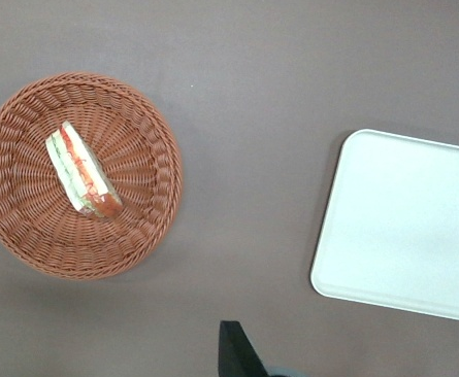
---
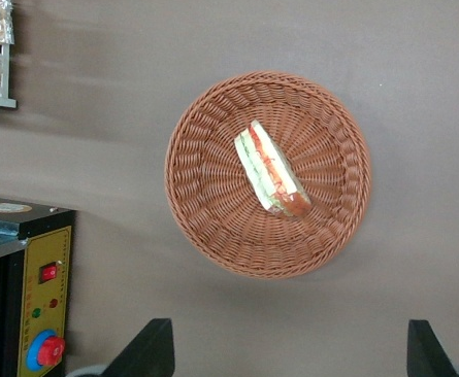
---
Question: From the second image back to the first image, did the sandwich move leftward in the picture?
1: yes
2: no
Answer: 1

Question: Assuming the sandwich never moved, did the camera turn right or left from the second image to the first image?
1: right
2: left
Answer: 1

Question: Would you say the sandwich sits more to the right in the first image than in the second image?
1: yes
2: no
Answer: 2

